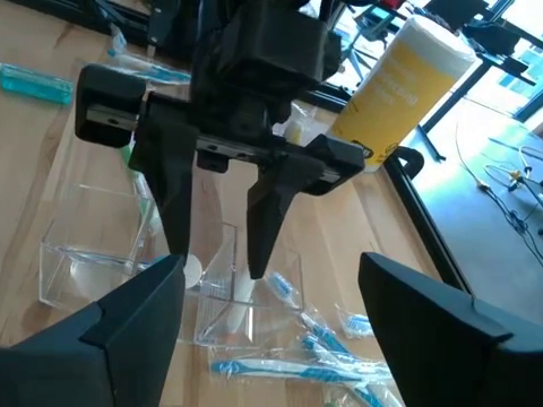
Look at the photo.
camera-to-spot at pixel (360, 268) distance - 4.3 inches.
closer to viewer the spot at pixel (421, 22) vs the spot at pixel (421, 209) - The spot at pixel (421, 22).
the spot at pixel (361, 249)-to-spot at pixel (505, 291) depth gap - 68.1 inches.
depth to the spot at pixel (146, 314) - 2.8 inches.
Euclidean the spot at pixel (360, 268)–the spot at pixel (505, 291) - 99.2 inches.
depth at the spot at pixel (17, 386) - 1.4 inches.
